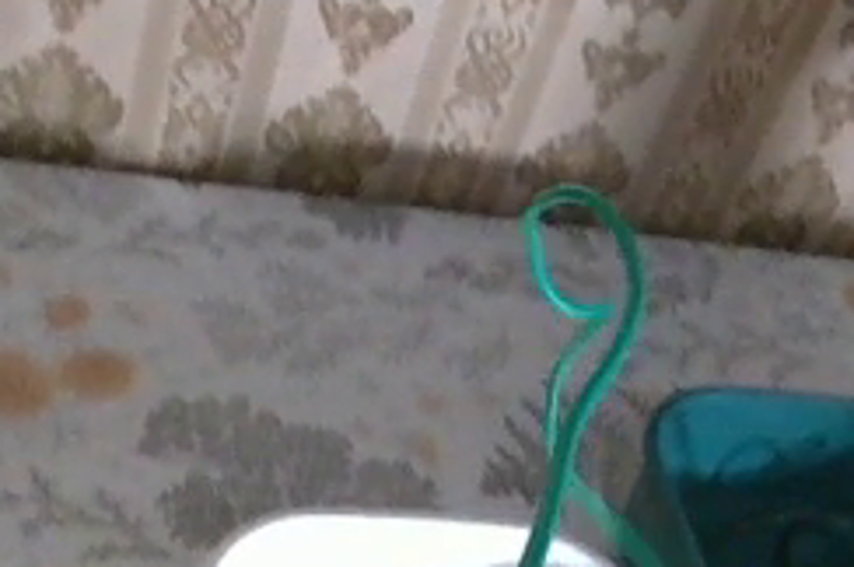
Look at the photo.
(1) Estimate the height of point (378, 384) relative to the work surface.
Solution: about 0.0 cm
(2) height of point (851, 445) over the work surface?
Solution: about 4.6 cm
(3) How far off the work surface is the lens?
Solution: about 40.6 cm
